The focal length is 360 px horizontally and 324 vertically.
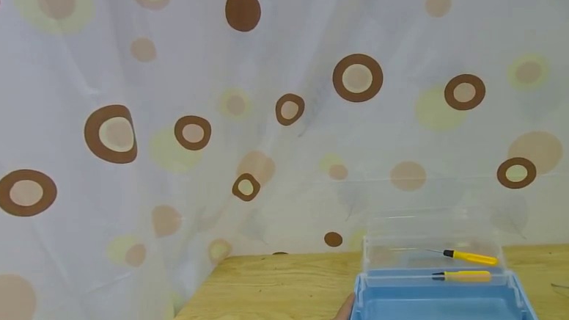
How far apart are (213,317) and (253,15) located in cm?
63.4

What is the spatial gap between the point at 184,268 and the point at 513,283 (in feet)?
2.128

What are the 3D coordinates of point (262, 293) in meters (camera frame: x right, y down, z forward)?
(-0.043, 0.306, 0.762)

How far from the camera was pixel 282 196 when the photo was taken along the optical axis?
2.750 feet

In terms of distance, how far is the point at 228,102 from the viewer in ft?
2.427

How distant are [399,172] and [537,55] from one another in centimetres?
34.7

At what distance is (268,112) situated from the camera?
2.480 feet

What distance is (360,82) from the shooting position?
2.307 feet

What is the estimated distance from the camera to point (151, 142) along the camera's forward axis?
71.9 centimetres

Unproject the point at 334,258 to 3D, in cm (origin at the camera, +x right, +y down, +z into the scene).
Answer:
(11.7, 25.4, 83.4)

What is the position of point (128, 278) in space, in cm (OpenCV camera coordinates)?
(-25.4, 21.9, 64.5)

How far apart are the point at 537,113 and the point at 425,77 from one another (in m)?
0.222

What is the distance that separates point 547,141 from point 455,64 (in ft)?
0.801

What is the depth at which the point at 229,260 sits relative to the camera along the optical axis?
92.5 cm

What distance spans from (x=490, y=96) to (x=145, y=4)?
63.6cm

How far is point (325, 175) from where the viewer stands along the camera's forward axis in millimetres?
794

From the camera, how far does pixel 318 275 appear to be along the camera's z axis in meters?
0.787

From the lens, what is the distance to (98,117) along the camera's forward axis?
0.608 metres
